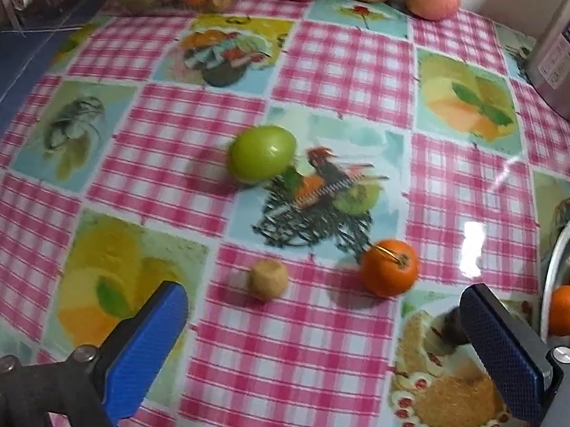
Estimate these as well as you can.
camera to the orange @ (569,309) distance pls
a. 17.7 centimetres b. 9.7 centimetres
a. 17.7 centimetres
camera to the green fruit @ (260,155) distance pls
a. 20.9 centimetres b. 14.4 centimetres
a. 20.9 centimetres
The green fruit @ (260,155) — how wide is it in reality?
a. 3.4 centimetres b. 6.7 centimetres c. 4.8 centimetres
c. 4.8 centimetres
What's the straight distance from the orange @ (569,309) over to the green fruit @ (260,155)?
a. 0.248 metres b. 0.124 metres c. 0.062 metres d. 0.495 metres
a. 0.248 metres
